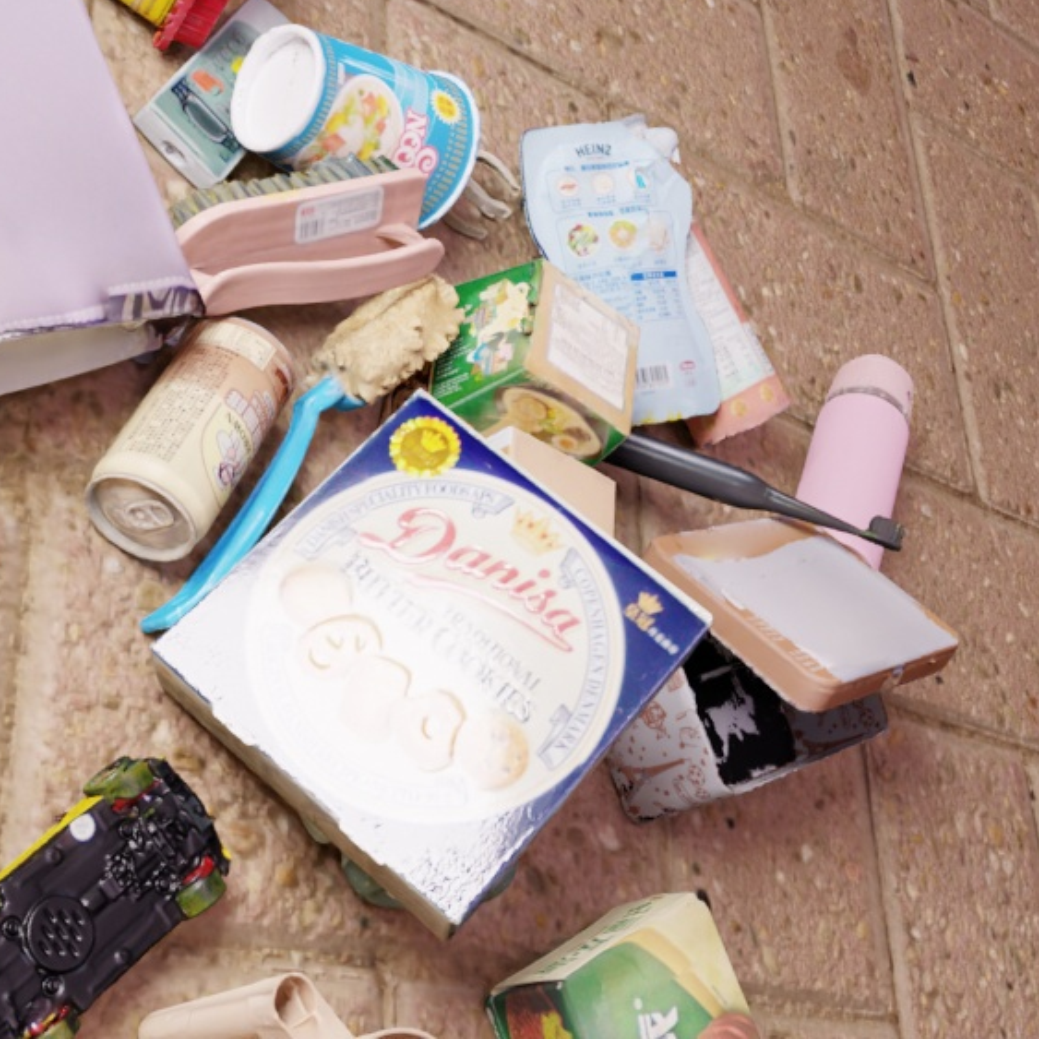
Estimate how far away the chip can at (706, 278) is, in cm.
110.5
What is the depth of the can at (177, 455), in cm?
79.7
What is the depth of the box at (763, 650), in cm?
96.7
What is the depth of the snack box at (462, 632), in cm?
76.5
